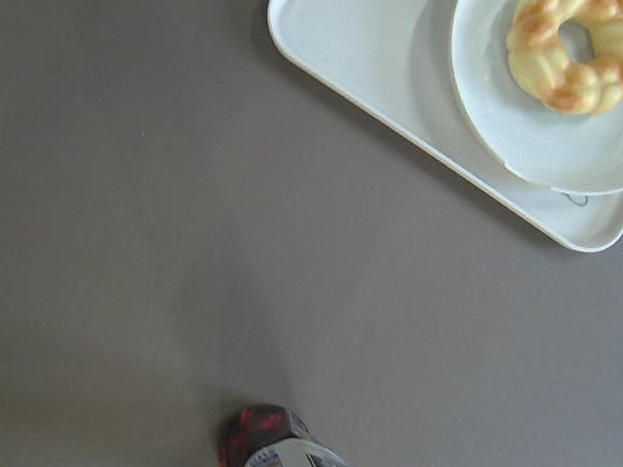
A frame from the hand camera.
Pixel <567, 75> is 30 millimeters above the table.
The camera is 407 millimeters above the table.
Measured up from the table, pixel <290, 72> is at 0 millimeters.
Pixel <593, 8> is 26 millimeters above the table.
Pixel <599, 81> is 31 millimeters above the table.
